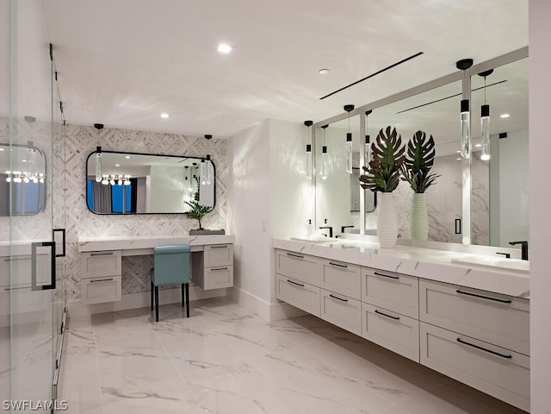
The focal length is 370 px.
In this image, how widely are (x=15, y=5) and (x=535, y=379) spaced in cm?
219

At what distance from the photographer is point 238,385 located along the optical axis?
2625mm

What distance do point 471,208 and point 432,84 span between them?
104cm

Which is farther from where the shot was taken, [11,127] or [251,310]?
[251,310]

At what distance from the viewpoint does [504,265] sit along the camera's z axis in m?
2.08

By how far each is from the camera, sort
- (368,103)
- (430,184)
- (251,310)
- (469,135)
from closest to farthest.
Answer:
(469,135)
(430,184)
(368,103)
(251,310)

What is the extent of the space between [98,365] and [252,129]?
295 cm

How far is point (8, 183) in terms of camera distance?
1011mm

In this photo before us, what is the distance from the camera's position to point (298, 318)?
4.15 metres

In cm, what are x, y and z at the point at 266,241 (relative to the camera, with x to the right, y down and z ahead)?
(-10, 39, 418)

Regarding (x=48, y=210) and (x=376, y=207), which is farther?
(x=376, y=207)

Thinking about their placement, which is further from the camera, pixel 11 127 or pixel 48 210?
pixel 48 210

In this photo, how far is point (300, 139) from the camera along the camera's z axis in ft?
14.2

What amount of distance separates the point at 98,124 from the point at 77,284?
192 cm

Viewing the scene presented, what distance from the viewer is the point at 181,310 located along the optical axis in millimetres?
4508

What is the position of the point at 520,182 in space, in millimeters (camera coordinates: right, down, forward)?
(1632, -163, 2434)

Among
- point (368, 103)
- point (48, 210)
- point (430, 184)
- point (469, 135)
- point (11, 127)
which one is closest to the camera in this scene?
point (11, 127)

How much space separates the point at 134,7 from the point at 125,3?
5 centimetres

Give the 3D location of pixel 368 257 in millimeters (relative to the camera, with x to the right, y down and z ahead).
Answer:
(710, 383, 2775)

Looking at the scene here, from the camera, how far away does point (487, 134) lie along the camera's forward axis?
249 cm

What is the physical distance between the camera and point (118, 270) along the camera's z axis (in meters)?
4.01

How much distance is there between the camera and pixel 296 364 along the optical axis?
117 inches

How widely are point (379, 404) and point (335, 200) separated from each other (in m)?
2.22
